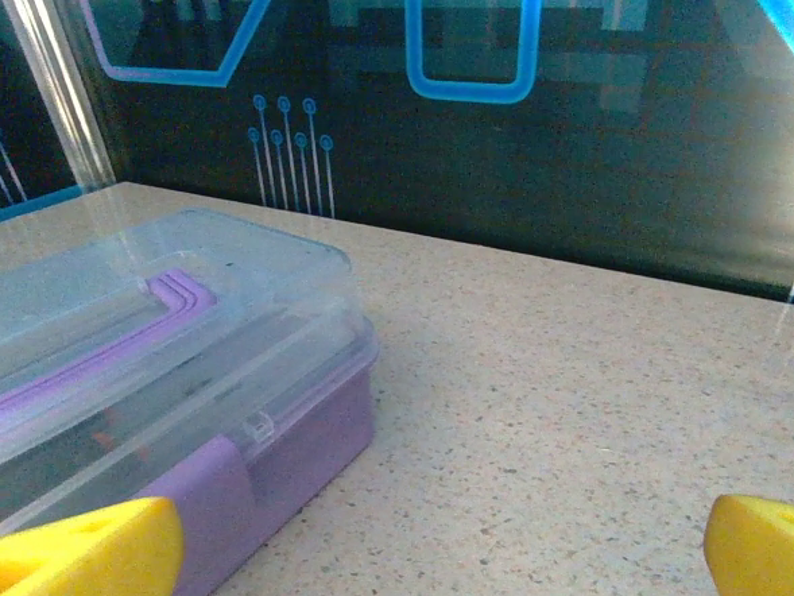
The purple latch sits 146 mm from the gripper's fingertips.
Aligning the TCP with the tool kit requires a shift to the left.
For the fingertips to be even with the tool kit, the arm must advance 109 mm.
